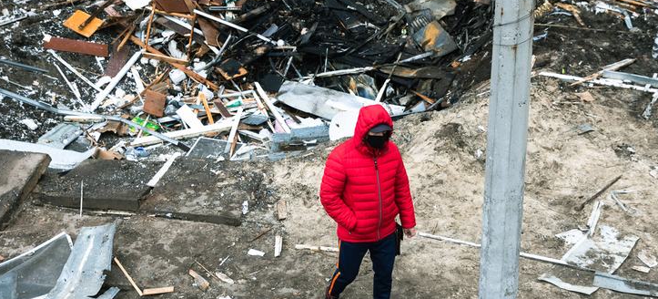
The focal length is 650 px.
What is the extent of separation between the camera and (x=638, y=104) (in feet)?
26.6

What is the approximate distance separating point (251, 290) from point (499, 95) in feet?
11.9

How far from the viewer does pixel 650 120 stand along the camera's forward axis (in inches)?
308

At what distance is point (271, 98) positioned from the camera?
34.5ft

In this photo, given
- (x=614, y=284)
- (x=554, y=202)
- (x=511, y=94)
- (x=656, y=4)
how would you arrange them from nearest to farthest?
1. (x=511, y=94)
2. (x=614, y=284)
3. (x=554, y=202)
4. (x=656, y=4)

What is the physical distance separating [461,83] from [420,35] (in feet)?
6.59

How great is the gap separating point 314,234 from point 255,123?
3.79 metres

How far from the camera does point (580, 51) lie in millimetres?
9247

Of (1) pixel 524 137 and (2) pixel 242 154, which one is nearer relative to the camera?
(1) pixel 524 137

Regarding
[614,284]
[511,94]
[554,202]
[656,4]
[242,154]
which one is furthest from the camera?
[656,4]

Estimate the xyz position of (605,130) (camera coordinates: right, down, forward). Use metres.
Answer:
(3.32, -0.22, 7.68)

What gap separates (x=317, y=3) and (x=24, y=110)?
5.26 metres

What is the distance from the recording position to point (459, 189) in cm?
688

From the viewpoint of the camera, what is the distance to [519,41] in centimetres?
254

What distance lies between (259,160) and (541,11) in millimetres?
5799

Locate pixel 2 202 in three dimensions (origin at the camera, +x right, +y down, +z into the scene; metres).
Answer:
(-3.36, 0.55, 6.82)

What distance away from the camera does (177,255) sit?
6.17 meters

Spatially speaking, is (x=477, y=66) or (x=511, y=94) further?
(x=477, y=66)

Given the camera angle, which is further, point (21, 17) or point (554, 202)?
point (21, 17)

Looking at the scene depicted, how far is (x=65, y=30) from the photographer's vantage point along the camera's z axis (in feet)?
38.4

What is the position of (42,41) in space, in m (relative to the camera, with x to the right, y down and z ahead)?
(-4.93, -1.86, 11.39)

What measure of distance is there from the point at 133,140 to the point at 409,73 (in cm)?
447

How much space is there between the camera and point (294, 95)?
10.3 m
